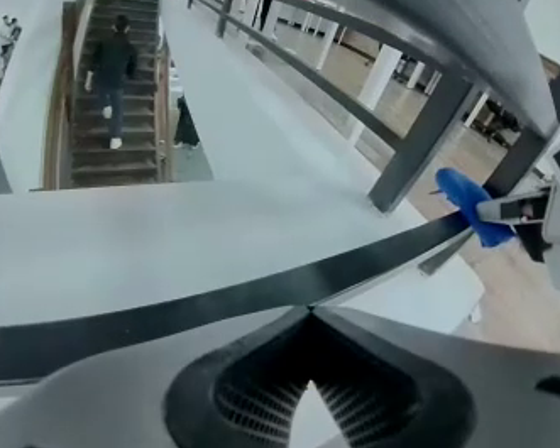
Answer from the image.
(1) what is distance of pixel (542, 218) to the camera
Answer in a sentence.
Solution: The depth is 0.21 m.
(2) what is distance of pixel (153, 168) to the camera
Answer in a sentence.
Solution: Its depth is about 3.43 m.
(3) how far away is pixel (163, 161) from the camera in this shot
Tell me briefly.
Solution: Somewhere near 3.47 m.
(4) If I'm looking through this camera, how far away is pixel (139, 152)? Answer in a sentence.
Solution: The depth is 3.35 m.
